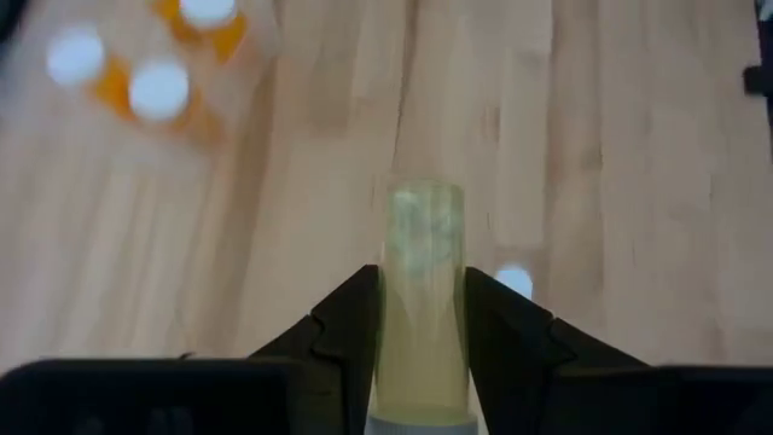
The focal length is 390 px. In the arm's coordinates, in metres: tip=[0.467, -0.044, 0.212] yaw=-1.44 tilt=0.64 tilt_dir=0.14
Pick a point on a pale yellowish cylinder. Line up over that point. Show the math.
Pale yellowish cylinder: pixel (424, 309)
Spot straight below the gripper: (425, 289)
Error right in the picture: about -0.002 m
Error up in the picture: about -0.006 m
Picture right, in the arm's axes = (cos(yaw), sin(yaw)) = (cos(-1.44), sin(-1.44)) = (0.130, -0.991)
Picture up, in the arm's axes = (-sin(yaw), cos(yaw)) = (0.991, 0.130)
Move = error right * picture right + error up * picture up = -0.002 * (0.130, -0.991) + (-0.006) * (0.991, 0.130) = (-0.006, 0.001) m
Target = tip + move = (0.467, -0.044) + (-0.006, 0.001) = (0.461, -0.043) m
Distance to move = sqrt((-0.006)^2 + 0.001^2) = 0.006 m
Lined up before moving (within 0.02 m)? 0.006 < 0.02, so yes
